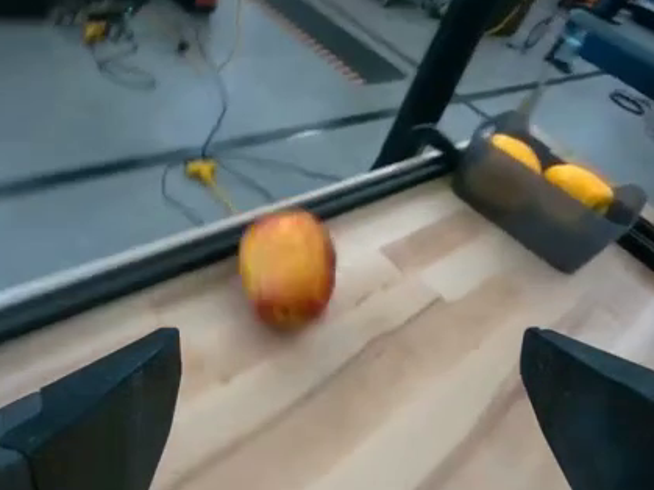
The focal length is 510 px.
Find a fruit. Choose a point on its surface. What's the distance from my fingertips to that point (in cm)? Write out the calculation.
Where the fingertips would meet: pixel (355, 349), depth ≈ 11.0 cm
Fruit: pixel (284, 248), depth ≈ 36.8 cm
Ahead = object depth − fingertip depth = 36.8 − 11.0 = 25.8 cm
Right of the fingertips ≈ -2.7 cm
Down from the fingertips ≈ -2.8 cm
Distance = √(ahead² + right² + down²) = √(25.8² + (-2.7)² + (-2.8)²) = 26.1 cm
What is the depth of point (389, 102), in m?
2.756
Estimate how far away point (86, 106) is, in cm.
191.6
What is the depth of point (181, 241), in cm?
41.3
